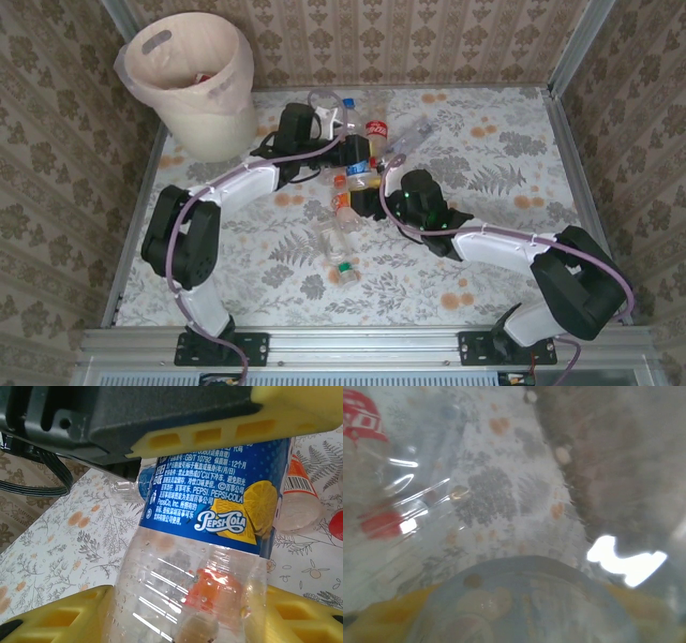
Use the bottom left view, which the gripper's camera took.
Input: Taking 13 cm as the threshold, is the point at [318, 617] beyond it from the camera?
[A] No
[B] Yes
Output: [A]
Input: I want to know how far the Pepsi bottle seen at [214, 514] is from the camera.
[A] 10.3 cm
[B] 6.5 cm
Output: [B]
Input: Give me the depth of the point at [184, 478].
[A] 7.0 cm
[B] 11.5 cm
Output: [A]
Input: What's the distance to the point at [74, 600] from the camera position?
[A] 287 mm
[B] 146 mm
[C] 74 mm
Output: [C]
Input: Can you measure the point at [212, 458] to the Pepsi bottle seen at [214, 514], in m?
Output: 0.018 m.
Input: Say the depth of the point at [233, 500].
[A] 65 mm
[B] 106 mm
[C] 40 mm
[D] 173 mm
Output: [A]
